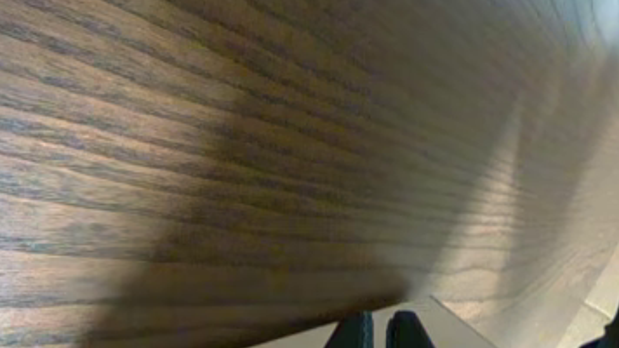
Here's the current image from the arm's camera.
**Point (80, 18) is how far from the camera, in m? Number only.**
0.100

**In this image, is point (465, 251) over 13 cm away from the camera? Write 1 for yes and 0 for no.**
1

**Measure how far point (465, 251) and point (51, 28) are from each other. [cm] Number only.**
26.9

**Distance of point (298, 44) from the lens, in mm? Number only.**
140

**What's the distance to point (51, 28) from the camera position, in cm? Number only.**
9.8

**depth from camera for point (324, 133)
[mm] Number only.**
167

